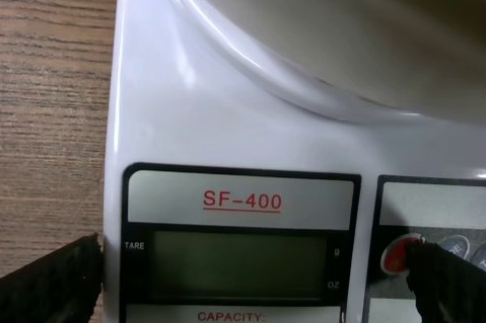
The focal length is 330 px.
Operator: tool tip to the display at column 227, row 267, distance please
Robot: 10 millimetres
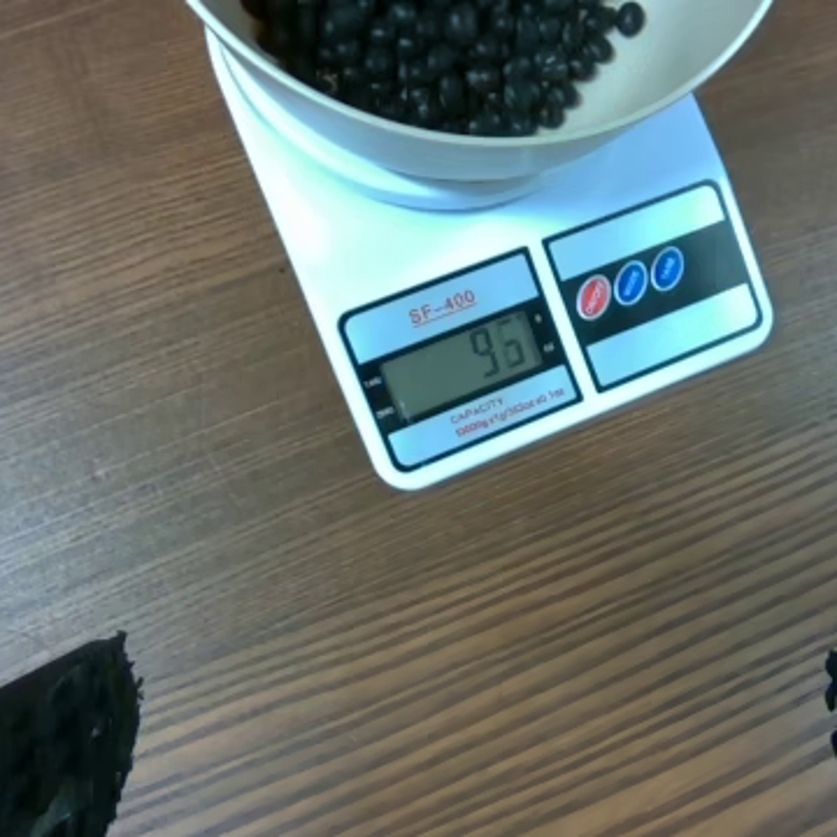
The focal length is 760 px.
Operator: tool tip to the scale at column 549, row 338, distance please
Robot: 172 millimetres
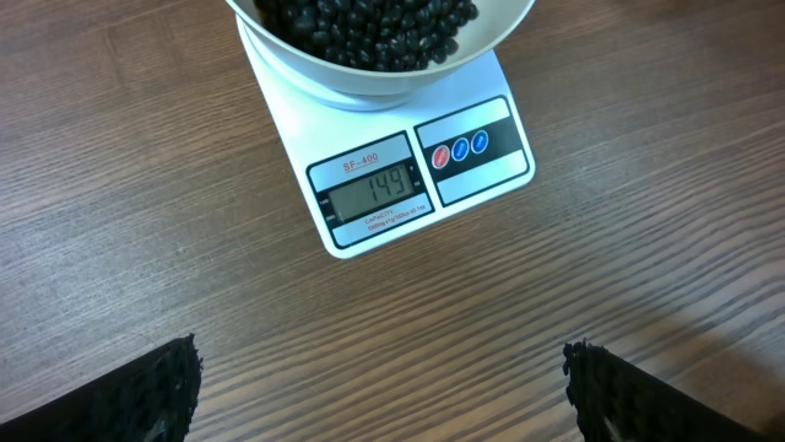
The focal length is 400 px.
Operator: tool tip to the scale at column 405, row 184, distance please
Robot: 169 millimetres
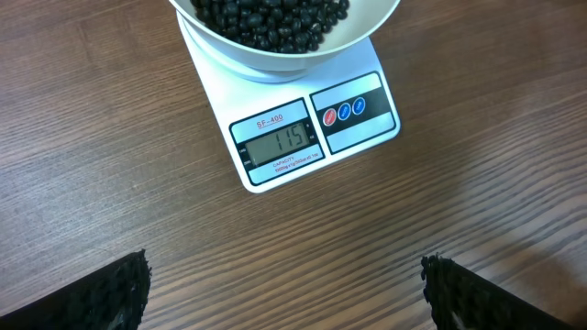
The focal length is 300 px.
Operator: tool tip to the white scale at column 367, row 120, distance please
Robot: 196 millimetres
